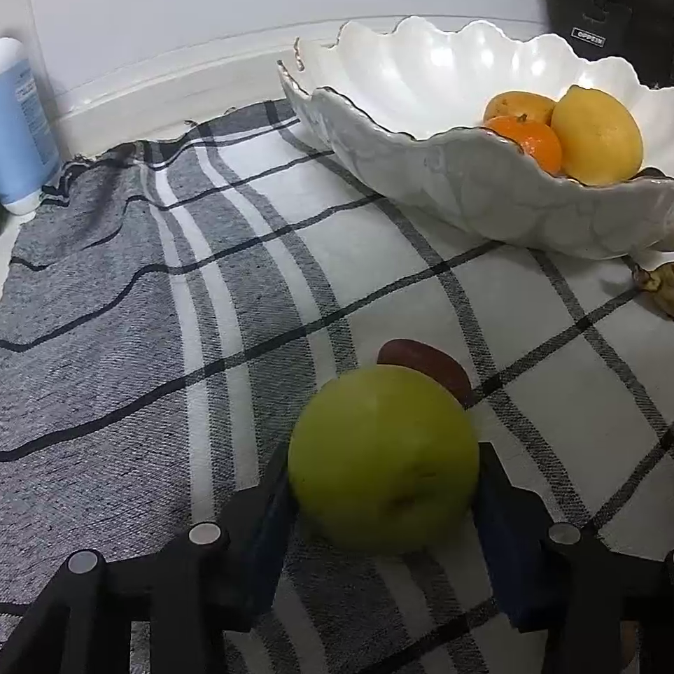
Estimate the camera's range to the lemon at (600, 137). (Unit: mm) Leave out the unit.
192
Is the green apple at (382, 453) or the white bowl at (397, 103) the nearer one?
green apple
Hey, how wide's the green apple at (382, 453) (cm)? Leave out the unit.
4.4
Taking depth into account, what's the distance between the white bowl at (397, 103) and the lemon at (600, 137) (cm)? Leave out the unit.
14.7
